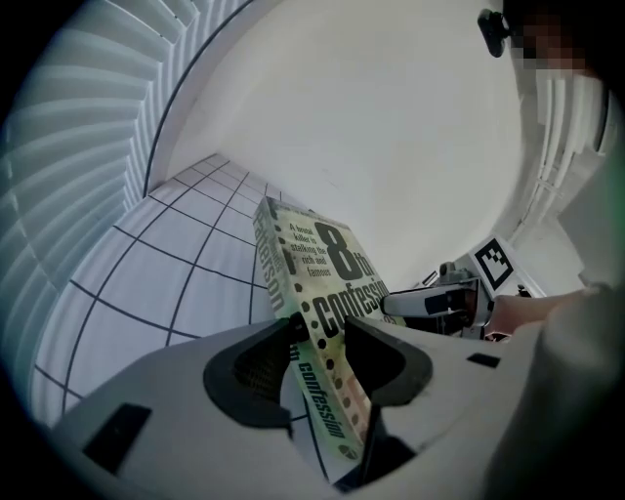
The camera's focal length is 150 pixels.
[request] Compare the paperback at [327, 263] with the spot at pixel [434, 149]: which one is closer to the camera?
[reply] the paperback at [327, 263]
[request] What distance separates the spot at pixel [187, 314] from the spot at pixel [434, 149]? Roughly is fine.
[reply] 34 inches
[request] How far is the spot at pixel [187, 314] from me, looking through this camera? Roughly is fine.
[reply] 4 inches
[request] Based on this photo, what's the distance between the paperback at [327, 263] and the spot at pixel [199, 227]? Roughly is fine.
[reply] 6 inches
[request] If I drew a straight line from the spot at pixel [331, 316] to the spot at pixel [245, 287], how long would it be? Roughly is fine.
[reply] 4 inches
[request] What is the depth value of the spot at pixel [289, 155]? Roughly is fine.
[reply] 16 inches
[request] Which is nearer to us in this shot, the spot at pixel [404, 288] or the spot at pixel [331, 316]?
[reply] the spot at pixel [331, 316]
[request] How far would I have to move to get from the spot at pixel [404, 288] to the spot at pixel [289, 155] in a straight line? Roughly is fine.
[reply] 62 inches
